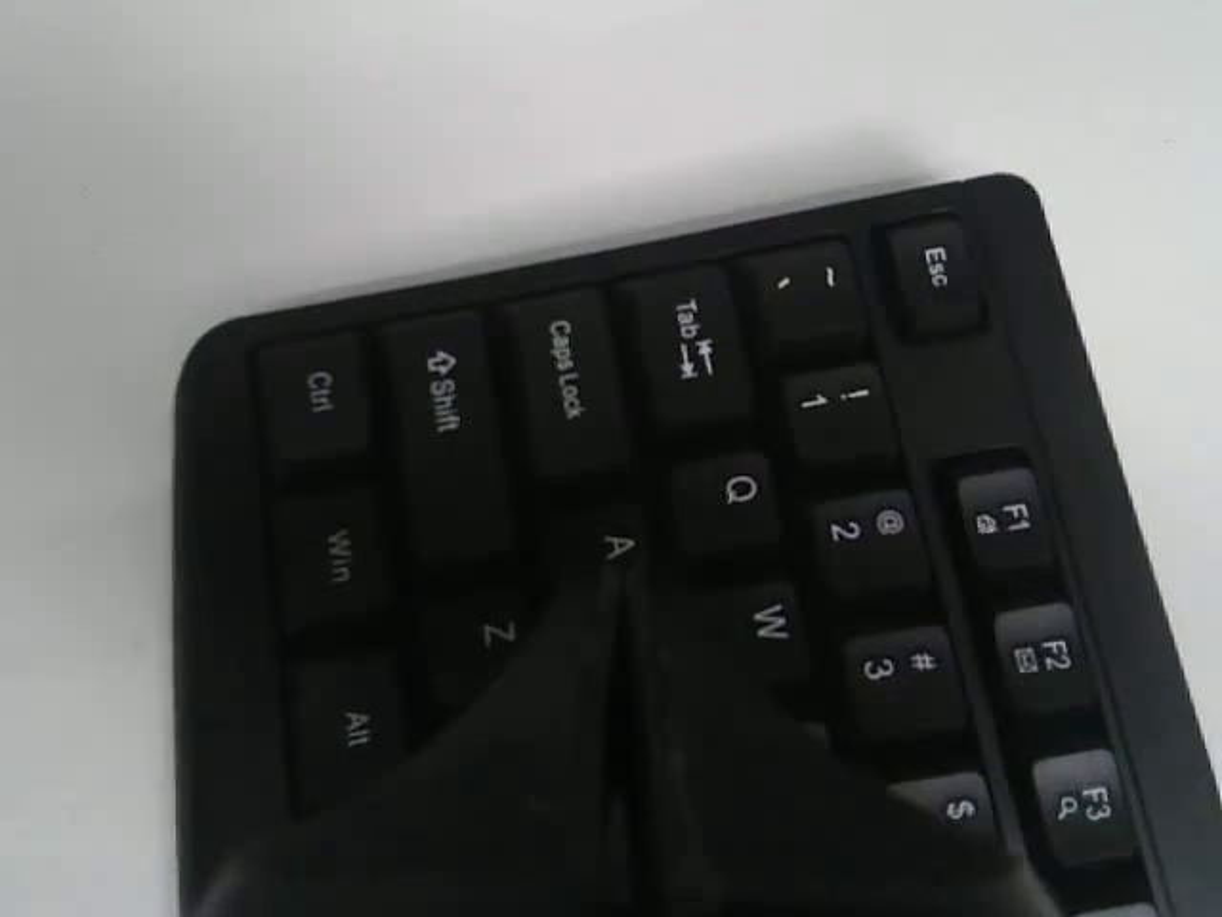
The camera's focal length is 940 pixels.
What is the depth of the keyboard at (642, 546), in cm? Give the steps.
True size ≈ 14.0 cm
Opposite edges: (176, 546), (1142, 546)
Size in the image = 1142 − 176 = 966 px
Distance = focal length × true size ÷ size in the image = 940 × 14.0 ÷ 966 = 13.6 cm
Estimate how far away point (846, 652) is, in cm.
13.0
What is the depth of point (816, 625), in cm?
13.1
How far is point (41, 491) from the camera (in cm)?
15.8
